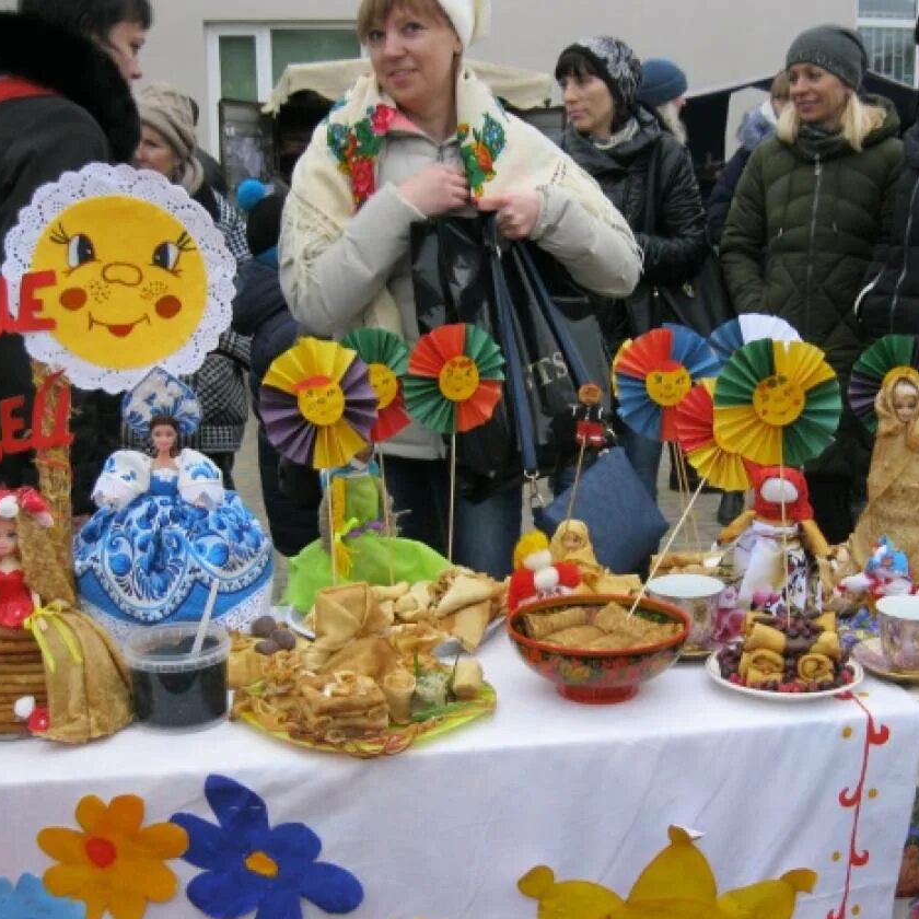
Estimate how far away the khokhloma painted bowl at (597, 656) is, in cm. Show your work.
Endpoints: (506, 628), (690, 628)
True size ≈ 19.6 cm
Size in pixels = 690 - 506 = 184 px
Focal length ≈ 1240 px
Depth = focal length × true size / size in pixels = 1240 × 19.6 / 184 = 132.1 cm
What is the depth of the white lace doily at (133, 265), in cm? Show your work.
Endpoints: (0, 271), (237, 271)
True size ≈ 26.2 cm
Size in pixels = 237 - 0 = 237 px
Depth = focal length × true size / size in pixels = 1240 × 26.2 / 237 = 137.1 cm
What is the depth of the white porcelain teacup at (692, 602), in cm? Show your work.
Endpoints: (685, 573), (686, 655)
True size ≈ 10.0 cm
Size in pixels = √((686 - 685)² + (655 - 573)²) = 82 px
Depth = focal length × true size / size in pixels = 1240 × 10.0 / 82 = 151.2 cm
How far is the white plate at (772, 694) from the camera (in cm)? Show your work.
Endpoints: (706, 672), (864, 678)
True size ≈ 17.6 cm
Size in pixels = √((864 - 706)² + (678 - 672)²) = 158 px
Depth = focal length × true size / size in pixels = 1240 × 17.6 / 158 = 138.1 cm
